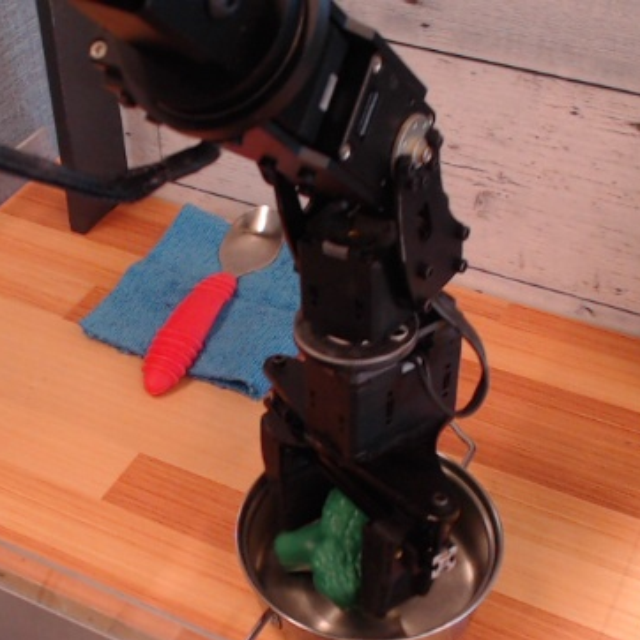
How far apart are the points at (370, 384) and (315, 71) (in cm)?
13.8
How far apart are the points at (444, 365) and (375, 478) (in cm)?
4.5
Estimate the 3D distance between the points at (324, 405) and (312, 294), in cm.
4.4
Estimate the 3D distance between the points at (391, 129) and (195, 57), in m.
0.081
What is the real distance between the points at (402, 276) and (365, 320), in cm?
1.9
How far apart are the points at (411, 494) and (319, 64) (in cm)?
16.3
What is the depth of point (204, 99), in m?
0.217
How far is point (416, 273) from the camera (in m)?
0.315
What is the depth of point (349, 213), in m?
0.328
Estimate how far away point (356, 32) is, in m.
0.253
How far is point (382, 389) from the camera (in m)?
0.347
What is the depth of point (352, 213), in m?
0.328
